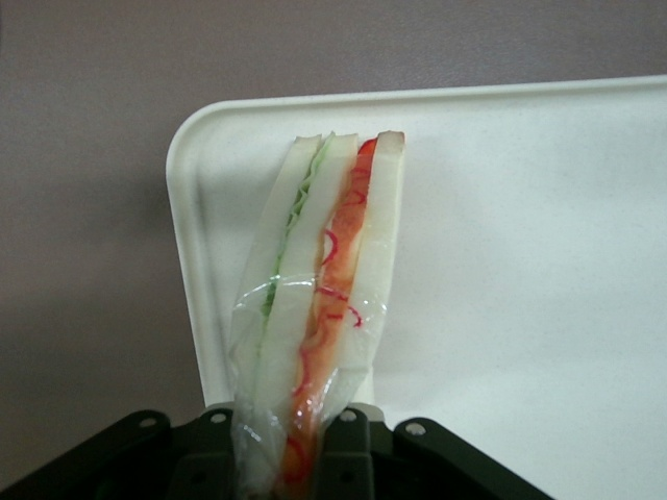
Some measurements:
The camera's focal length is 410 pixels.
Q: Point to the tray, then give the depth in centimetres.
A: (521, 260), 20.7 centimetres
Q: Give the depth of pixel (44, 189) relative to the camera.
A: About 20.5 centimetres.
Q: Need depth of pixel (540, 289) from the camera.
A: About 21.1 centimetres.
